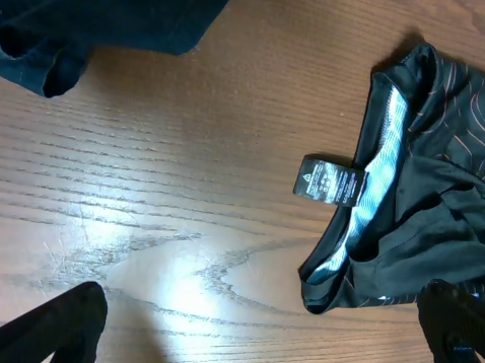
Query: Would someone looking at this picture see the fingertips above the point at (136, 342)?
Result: Yes.
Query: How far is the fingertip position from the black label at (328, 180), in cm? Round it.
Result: About 16 cm straight-line.
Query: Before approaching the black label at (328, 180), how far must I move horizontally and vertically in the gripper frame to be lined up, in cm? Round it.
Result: Move 5 cm to the right and 4 cm down.
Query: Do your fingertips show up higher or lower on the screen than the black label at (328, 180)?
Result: The fingertips are lower in the frame.
